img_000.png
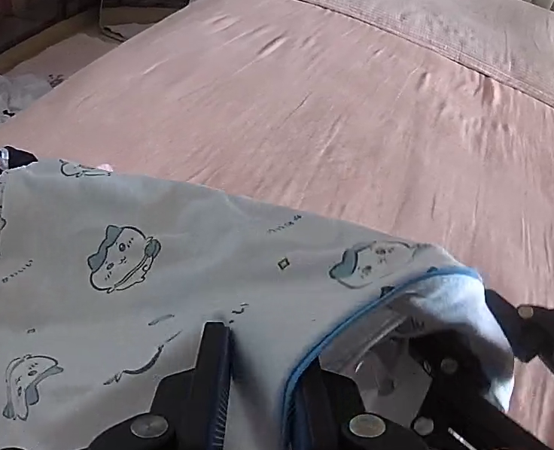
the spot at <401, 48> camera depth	72 centimeters
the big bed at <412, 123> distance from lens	56 centimeters
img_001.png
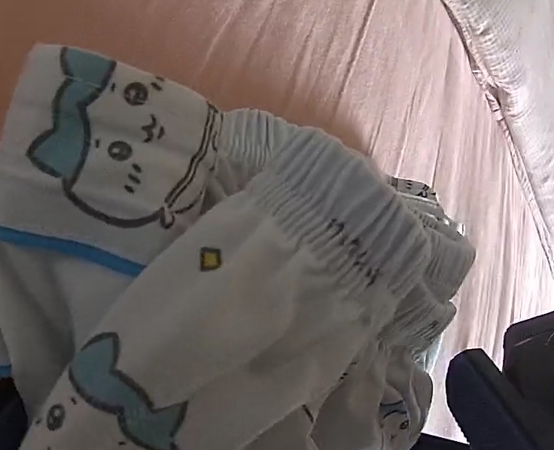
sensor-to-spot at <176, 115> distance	8 centimeters
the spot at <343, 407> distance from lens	10 centimeters
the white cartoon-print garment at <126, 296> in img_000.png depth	16 centimeters
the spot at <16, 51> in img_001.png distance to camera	10 centimeters
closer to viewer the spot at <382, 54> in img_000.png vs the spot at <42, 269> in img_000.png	the spot at <42, 269> in img_000.png
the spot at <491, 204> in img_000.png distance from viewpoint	48 centimeters
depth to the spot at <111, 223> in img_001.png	7 centimeters
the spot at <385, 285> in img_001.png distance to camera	8 centimeters
